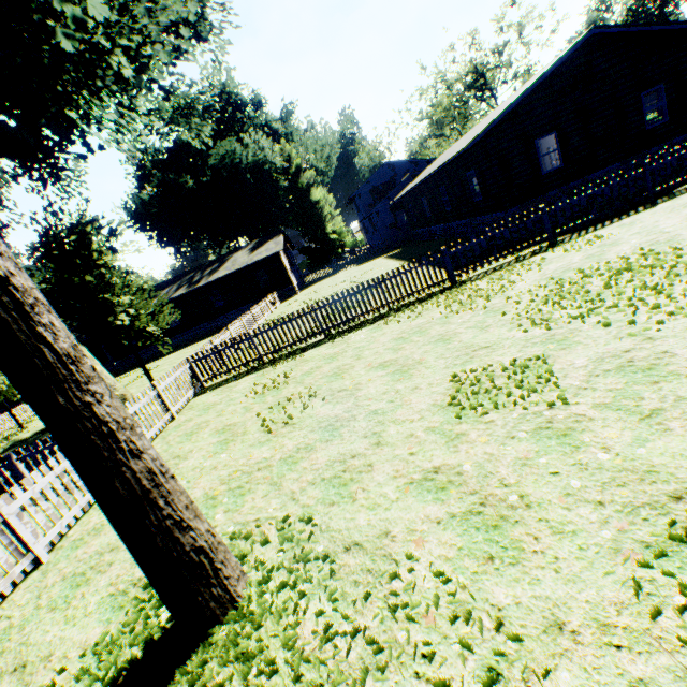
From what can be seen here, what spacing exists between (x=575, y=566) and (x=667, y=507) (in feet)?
2.90

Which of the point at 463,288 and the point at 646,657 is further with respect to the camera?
the point at 463,288

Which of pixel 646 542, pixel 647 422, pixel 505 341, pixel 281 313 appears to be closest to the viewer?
pixel 646 542

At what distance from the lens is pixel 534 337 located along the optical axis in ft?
19.9

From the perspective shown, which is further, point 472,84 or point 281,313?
point 472,84

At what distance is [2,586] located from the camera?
511 centimetres

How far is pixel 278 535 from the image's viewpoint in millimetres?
4020

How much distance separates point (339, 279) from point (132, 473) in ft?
94.8

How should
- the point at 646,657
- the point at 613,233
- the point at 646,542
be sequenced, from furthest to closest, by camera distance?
the point at 613,233
the point at 646,542
the point at 646,657

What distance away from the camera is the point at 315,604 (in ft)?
10.2

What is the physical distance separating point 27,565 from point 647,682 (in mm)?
7875

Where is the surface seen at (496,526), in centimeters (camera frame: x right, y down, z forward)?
(138, 165, 309)

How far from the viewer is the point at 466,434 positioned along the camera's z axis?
14.5 feet

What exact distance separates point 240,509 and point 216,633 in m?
1.78

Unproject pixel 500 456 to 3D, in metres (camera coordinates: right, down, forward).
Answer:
(1.75, 1.26, 3.83)

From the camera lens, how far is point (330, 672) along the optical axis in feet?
8.31

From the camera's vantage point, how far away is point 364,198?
4759 cm

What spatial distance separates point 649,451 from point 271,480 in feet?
15.1

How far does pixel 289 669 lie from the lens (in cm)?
269

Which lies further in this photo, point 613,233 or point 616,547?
point 613,233

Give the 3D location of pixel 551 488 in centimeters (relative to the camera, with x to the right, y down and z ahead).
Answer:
(194, 136, 321)

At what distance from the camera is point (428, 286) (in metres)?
12.2

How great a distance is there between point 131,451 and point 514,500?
11.5 ft
